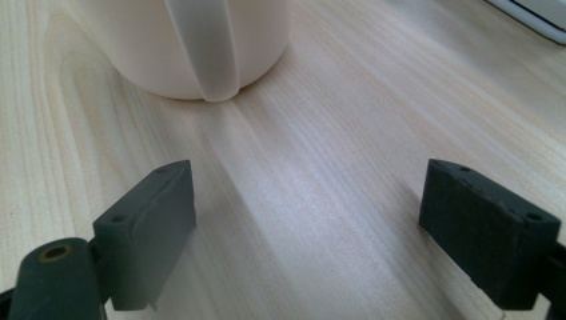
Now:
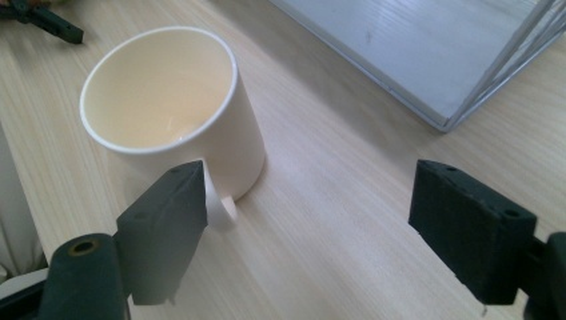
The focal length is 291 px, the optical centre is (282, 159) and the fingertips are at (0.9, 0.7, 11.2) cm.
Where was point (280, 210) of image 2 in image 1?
[306, 116]
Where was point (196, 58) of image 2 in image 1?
out of view
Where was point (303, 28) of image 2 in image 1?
out of view
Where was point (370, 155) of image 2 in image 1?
[450, 62]
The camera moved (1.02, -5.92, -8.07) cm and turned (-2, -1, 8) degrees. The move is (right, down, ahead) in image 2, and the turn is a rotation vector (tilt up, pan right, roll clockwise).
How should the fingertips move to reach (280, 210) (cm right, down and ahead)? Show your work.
Same point in image 1: (306, 116)
Lens distortion: small
Corrected for the turn = (306, 116) rotated by (2, 1, -8) degrees = (304, 102)
Parallax in y = 102 - 210 = -108 px
Pixels from centre = 102 - 159 = -57 px
Depth = (focal length × move down - pixels from centre × move ahead) / parallax = (291 × (-5.92) - (-57) × (-8.07)) / (-108) = (-1722.72 - 459.99) / (-108) = -2182.71 / (-108) = 20.2 cm
Right of the camera = (x - centre x) × depth / focal length = (280 - 282) × 20.2 / 291 = -0.1 cm
Down from the camera = (y - centre y) × depth / focal length = (210 - 159) × 20.2 / 291 = 3.5 cm
Offset = (right, down, depth) - fingertips = (-0.1, 3.5, 20.2) - (0.9, 0.7, 11.2) = (-1.0, 2.8, 9.0) cm
Between the fingers? no
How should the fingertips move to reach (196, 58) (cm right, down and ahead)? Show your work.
Same point in image 1: out of view, so can't triangulate
Depth ≈ 17.7 cm
Right of the camera = (x - centre x) × depth / focal length = (196 - 282) × 17.7 / 291 = -5.2 cm
Down from the camera = (y - centre y) × depth / focal length = (58 - 159) × 17.7 / 291 = -6.1 cm
Offset = (right, down, depth) - fingertips = (-5.2, -6.1, 17.7) - (0.9, 0.7, 11.2) = (-6.1, -6.8, 6.5) cm
Between the fingers? no
